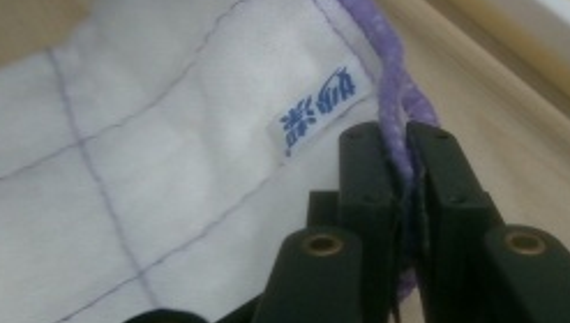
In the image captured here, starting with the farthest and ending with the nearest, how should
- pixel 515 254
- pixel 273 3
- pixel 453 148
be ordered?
pixel 273 3
pixel 453 148
pixel 515 254

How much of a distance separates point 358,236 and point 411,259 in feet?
0.052

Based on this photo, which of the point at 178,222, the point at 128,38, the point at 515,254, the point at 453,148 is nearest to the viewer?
the point at 515,254

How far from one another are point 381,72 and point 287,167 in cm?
3.9

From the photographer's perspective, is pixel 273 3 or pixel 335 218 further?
pixel 273 3

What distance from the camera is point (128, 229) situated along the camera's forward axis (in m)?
0.145

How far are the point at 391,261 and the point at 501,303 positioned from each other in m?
0.020

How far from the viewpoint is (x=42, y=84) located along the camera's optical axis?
176mm

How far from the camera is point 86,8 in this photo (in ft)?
0.609

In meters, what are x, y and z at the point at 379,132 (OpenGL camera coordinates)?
(0.019, 0.006, -0.097)

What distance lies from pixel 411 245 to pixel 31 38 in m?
0.159

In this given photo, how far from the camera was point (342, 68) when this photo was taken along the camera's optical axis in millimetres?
112

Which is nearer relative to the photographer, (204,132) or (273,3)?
(273,3)

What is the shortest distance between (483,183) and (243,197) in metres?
0.068

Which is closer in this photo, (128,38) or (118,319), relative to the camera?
(118,319)

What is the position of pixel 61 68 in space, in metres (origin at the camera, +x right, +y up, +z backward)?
(-0.075, 0.032, -0.177)

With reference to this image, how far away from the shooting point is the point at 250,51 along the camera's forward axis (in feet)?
0.437

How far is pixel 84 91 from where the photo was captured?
0.567 ft

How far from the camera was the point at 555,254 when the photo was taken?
0.211 feet

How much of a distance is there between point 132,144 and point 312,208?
95mm

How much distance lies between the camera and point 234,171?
0.142 m

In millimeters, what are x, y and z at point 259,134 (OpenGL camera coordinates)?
(-6, 7, -135)

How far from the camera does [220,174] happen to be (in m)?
0.145
